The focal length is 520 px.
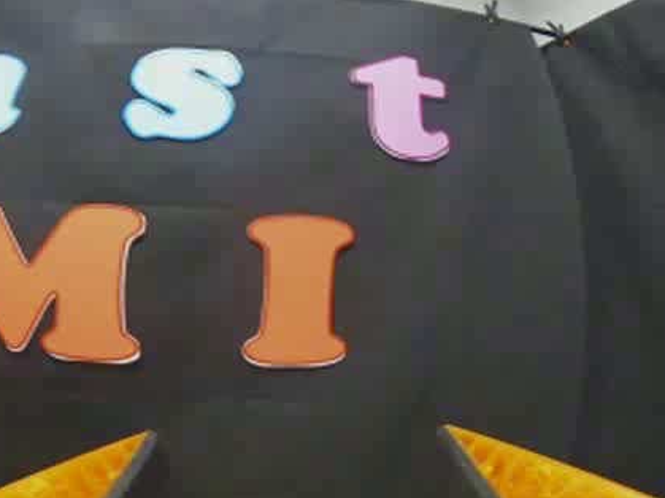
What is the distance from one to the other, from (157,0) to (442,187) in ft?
2.56

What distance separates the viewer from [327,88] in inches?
40.66

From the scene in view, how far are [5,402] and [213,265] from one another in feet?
1.57

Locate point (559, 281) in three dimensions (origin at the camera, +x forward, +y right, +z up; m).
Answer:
(1.111, 0.521, -0.083)

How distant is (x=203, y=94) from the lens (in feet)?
3.15

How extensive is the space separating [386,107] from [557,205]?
0.48 m

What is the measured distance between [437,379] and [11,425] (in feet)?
2.64

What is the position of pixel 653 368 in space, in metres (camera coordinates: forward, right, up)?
(0.952, 0.704, -0.292)

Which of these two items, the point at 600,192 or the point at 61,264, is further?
the point at 600,192

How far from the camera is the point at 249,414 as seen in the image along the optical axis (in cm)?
86.0

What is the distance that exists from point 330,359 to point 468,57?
874 mm

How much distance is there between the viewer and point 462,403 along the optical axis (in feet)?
3.22

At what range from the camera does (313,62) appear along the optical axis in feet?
3.40

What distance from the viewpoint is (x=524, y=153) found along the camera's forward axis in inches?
45.25

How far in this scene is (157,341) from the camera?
2.759 feet

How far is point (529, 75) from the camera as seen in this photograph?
3.983ft

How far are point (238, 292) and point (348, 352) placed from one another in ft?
0.77

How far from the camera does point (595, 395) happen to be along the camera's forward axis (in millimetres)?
1068

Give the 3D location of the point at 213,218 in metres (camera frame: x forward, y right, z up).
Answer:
(0.910, -0.212, 0.064)
